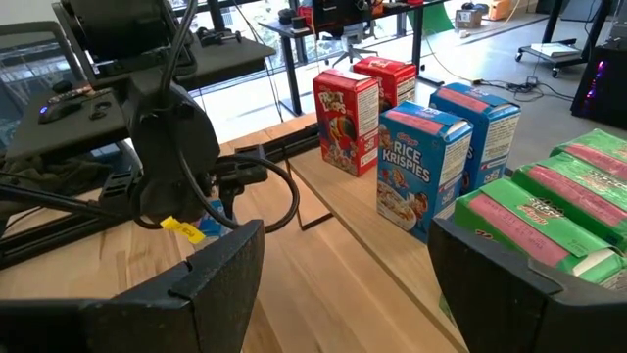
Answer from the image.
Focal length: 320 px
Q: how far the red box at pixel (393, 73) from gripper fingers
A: roughly 32.2 centimetres
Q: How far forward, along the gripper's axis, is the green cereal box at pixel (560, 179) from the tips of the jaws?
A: roughly 8.4 centimetres
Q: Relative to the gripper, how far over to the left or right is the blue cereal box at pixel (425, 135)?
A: 7.7 centimetres right
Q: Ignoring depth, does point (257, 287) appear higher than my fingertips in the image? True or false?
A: false
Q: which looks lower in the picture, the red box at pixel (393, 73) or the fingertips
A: the fingertips
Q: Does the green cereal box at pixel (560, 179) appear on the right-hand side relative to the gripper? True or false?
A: true
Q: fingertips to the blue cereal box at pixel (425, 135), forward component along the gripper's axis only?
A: roughly 16.3 centimetres
